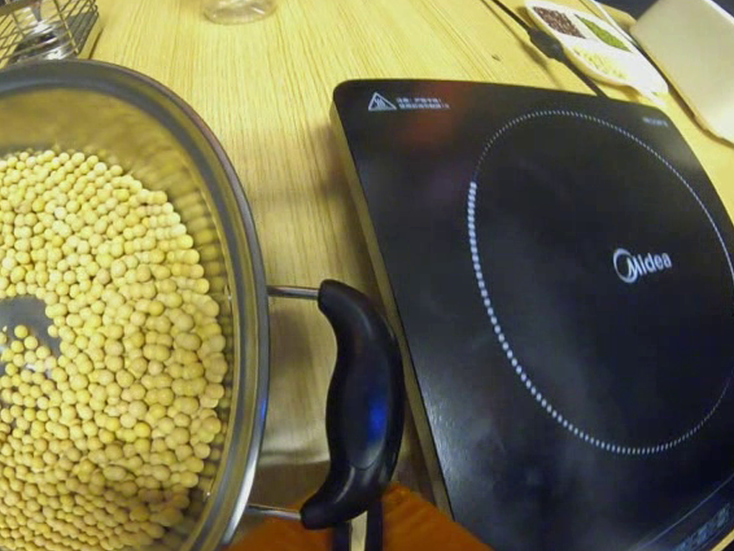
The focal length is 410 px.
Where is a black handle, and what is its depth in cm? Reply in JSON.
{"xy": [367, 379], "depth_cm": 11.4}
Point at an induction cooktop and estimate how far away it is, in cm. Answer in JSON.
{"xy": [569, 288], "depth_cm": 14.9}
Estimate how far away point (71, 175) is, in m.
0.17
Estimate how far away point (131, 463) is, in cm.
14.0
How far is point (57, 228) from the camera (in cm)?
16.5
